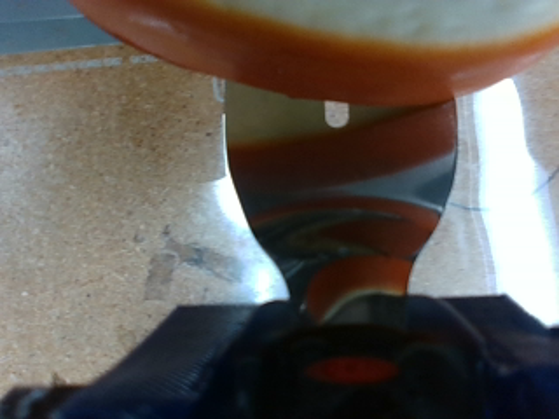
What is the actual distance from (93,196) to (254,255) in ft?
0.259

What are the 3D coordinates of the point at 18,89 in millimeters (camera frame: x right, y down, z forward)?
(-113, -50, 225)

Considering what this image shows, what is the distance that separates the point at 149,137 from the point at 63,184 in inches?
1.66

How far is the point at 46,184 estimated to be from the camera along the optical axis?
0.234 m

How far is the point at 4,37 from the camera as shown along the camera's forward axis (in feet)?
0.531

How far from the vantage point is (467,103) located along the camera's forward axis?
0.277 m

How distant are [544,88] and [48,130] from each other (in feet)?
0.811

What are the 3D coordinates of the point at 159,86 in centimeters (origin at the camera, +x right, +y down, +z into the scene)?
(-5.7, -5.4, 23.9)

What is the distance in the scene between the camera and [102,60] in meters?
0.232

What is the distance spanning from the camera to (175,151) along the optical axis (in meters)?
0.245

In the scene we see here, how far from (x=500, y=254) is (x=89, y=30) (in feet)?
0.765

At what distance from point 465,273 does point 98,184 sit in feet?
0.636

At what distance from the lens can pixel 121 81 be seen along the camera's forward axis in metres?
0.235

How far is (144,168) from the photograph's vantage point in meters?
0.243

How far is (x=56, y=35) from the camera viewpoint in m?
0.166

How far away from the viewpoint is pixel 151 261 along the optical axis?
250mm

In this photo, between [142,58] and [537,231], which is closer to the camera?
[142,58]

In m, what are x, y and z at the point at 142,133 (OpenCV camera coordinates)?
(-0.066, -0.034, 0.240)

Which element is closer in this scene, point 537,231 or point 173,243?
point 173,243

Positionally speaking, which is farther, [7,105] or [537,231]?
[537,231]

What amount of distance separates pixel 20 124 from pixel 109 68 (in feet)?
0.145
